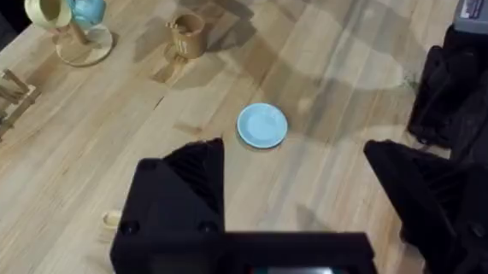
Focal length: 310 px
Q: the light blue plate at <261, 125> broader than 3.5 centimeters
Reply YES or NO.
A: YES
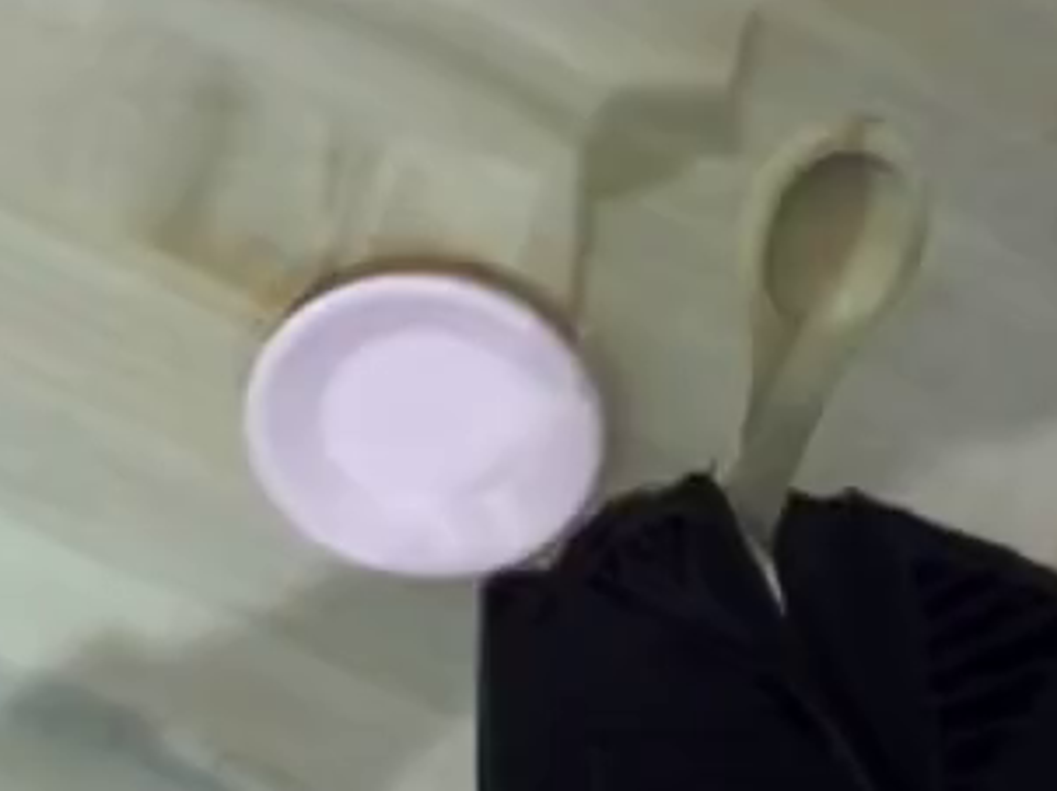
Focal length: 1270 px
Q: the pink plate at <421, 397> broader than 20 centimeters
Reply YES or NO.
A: NO
